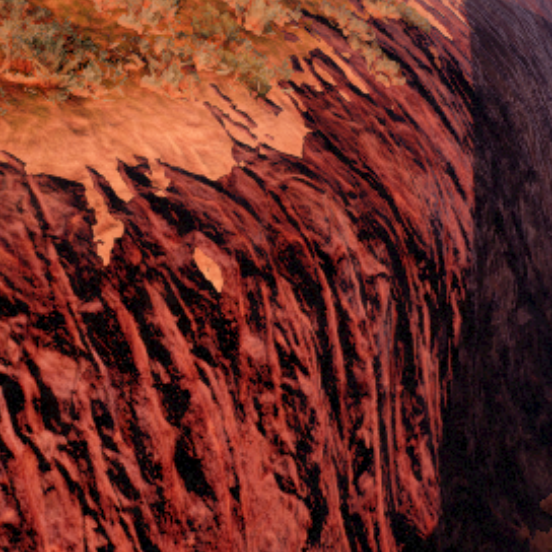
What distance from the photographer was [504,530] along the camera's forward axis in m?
8.17

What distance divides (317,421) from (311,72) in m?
3.65

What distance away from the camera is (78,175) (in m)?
4.50

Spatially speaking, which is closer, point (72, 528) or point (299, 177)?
point (72, 528)

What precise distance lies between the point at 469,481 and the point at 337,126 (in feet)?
14.4

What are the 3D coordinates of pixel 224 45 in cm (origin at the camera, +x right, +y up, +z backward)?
(-54, 240, -640)

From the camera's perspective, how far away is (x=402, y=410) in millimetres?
6932

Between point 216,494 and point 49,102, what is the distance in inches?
122

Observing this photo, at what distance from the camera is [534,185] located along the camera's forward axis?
10.9 m

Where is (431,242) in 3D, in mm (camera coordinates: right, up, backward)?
(1665, 408, -7074)

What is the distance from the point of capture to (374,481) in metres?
6.35

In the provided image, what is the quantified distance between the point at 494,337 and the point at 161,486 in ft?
19.2

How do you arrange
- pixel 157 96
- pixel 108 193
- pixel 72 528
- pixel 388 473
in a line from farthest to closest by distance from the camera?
pixel 388 473 → pixel 157 96 → pixel 108 193 → pixel 72 528

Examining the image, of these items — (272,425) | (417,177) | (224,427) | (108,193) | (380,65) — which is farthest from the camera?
(380,65)

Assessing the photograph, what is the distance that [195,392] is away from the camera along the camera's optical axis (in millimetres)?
4587

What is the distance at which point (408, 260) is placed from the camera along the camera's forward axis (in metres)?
6.80

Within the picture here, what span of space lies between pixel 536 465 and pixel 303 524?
4.94 meters

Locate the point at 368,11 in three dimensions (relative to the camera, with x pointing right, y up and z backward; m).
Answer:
(1.31, 3.73, -8.61)

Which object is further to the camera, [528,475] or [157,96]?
[528,475]

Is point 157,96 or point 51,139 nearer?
point 51,139

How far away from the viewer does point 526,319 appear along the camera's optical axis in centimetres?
986

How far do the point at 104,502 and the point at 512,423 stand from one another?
6.57m

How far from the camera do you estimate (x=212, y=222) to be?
15.6 ft
